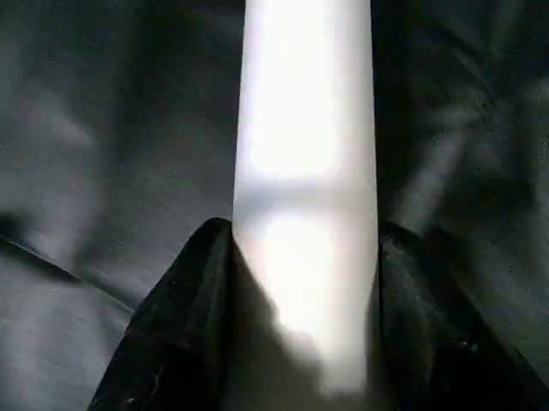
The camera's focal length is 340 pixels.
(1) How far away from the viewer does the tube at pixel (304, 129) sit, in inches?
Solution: 3.4 inches.
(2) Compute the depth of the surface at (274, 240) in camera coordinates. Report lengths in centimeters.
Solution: 8.2 centimeters.
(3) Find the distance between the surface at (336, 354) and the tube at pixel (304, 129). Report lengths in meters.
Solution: 0.055 meters.
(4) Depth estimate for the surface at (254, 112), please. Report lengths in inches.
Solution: 3.8 inches.
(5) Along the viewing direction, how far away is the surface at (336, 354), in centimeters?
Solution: 7.5 centimeters.
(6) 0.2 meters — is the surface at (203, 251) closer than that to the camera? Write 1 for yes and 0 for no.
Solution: 1
